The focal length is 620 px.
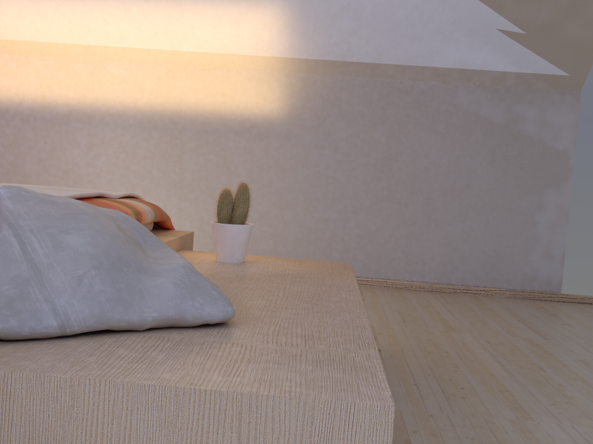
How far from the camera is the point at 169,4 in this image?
3401 millimetres

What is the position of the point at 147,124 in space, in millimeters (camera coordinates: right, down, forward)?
(-894, -590, 3714)

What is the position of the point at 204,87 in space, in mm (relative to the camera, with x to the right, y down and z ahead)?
(-551, -802, 3685)

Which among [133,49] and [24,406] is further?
[133,49]

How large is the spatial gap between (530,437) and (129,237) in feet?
3.56

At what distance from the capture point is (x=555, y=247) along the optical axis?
364cm

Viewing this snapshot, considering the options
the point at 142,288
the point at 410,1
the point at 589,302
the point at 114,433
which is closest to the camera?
the point at 114,433

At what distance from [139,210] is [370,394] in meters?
1.44

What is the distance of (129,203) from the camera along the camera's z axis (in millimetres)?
2118

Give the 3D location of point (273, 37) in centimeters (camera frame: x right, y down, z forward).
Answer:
(-13, -105, 349)

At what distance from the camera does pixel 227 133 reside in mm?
3693

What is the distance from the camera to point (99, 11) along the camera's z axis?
3468 mm

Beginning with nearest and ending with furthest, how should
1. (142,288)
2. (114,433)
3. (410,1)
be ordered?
(114,433)
(142,288)
(410,1)

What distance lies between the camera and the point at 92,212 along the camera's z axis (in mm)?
1280

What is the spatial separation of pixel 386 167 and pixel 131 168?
1537 mm

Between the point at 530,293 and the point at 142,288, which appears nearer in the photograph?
the point at 142,288

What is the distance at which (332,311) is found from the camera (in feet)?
4.56

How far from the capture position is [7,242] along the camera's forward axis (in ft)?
3.59

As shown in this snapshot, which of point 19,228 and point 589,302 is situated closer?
point 19,228

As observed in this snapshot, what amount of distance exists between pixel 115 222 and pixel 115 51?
2.62 metres

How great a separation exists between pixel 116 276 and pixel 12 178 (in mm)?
3053

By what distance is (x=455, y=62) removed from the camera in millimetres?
3508

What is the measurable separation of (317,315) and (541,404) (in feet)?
2.86
